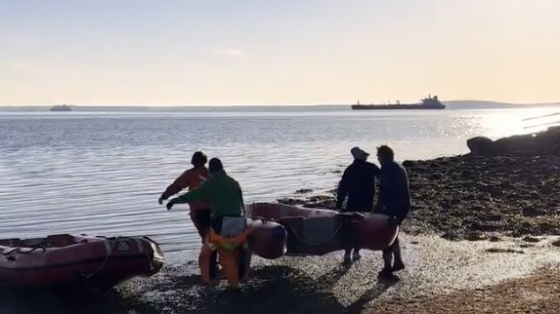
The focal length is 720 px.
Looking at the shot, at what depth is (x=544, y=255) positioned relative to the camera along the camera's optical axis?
11.3 m

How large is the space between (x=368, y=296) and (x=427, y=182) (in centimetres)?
1356

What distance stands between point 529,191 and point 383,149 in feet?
35.2

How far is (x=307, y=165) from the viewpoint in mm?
32805

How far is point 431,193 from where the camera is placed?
64.2 ft

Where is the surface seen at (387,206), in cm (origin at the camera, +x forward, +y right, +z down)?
(1014, 151, 69)

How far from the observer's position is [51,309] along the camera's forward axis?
933 cm

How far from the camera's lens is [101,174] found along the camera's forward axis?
28611 mm

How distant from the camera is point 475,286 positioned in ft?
31.3

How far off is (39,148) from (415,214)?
3499 centimetres

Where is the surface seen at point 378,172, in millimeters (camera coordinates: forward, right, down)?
(10459, 1432, 220)

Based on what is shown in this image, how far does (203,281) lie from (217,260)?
41.4 inches

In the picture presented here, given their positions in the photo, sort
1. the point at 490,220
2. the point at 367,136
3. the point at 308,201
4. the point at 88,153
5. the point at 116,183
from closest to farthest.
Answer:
the point at 490,220
the point at 308,201
the point at 116,183
the point at 88,153
the point at 367,136

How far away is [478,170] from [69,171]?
54.1 ft

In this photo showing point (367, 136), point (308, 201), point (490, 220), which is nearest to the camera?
point (490, 220)

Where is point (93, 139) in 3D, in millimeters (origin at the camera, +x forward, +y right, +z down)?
(58432, -15215, -1393)

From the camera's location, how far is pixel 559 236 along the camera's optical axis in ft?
42.8

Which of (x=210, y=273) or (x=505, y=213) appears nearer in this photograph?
(x=210, y=273)

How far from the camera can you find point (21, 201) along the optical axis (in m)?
20.5

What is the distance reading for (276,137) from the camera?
60925mm

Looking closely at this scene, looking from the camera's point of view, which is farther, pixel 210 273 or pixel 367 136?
pixel 367 136

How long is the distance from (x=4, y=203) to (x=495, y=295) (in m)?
15.2

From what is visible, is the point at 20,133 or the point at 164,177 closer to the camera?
the point at 164,177
